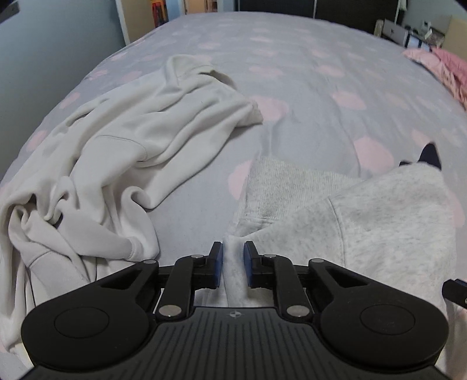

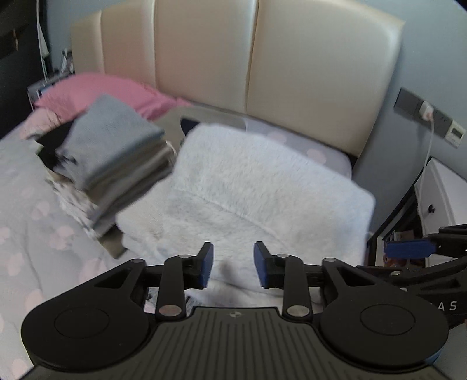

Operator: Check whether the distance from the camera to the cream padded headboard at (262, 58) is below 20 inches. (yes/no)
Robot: No
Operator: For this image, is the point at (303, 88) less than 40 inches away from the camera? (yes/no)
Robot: Yes
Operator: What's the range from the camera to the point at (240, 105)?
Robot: 30.7 inches
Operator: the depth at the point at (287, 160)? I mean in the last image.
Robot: 11.4 inches
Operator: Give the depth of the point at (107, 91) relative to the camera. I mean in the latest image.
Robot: 25.7 inches
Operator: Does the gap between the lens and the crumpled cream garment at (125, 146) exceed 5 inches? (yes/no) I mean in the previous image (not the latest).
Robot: Yes
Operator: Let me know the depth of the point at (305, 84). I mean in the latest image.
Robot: 24.5 inches
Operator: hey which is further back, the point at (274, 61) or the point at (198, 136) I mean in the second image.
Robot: The point at (274, 61)
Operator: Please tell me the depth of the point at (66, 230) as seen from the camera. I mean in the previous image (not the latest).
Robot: 5.5 inches
